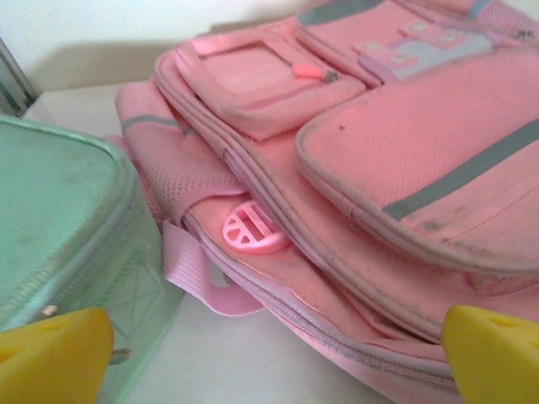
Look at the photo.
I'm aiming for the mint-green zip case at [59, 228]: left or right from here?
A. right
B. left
B. left
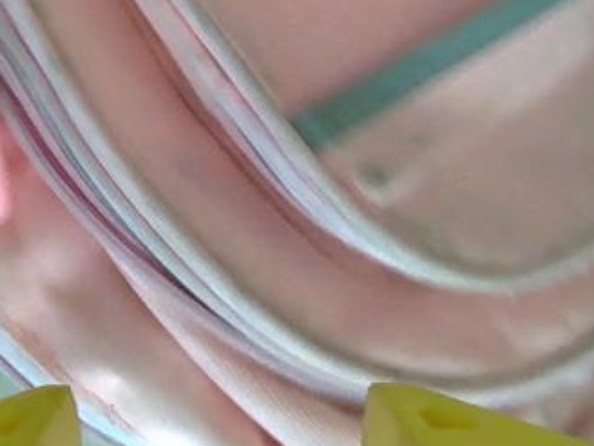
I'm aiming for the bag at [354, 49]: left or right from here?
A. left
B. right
B. right
